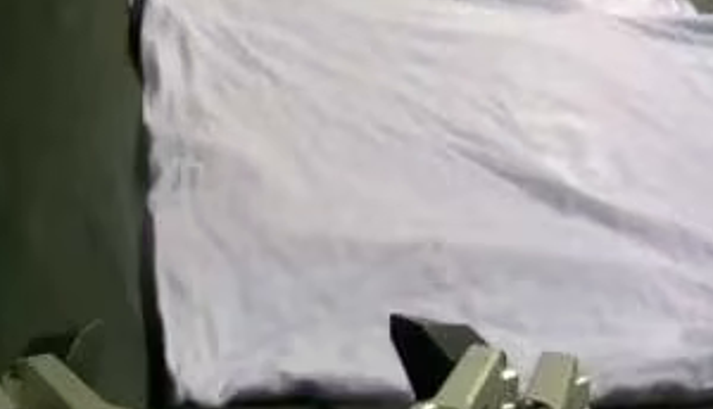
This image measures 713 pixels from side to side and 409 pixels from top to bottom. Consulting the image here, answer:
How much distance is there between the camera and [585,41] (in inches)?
24.12

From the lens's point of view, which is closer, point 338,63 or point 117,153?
point 117,153

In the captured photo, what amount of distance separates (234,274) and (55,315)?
0.243 feet

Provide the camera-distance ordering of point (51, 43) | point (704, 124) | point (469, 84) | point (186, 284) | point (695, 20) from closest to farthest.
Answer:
point (186, 284) < point (51, 43) < point (469, 84) < point (704, 124) < point (695, 20)

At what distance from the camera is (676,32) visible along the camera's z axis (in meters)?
0.683

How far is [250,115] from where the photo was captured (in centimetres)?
40.6

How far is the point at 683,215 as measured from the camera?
471 millimetres

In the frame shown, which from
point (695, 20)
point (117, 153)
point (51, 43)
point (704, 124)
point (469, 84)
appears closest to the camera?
point (117, 153)

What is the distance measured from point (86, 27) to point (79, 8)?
2.0cm

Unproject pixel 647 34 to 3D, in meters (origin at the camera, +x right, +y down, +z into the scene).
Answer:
(0.228, -0.137, 0.662)

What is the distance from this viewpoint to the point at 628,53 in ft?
2.040

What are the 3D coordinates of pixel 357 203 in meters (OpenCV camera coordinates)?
(-0.001, -0.001, 0.382)

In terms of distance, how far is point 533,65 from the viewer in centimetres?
55.6

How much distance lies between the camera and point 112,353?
278mm

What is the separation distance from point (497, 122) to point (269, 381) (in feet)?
0.826

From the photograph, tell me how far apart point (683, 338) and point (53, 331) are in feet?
0.910

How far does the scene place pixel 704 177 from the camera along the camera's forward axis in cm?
51.7

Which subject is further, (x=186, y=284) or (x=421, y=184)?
(x=421, y=184)

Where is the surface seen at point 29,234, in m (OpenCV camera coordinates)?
(-0.132, 0.013, 0.301)

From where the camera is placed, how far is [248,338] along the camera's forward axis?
0.977 ft

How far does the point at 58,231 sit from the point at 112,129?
2.92 inches

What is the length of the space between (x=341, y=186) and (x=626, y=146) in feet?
0.702

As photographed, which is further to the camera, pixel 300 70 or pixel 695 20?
pixel 695 20
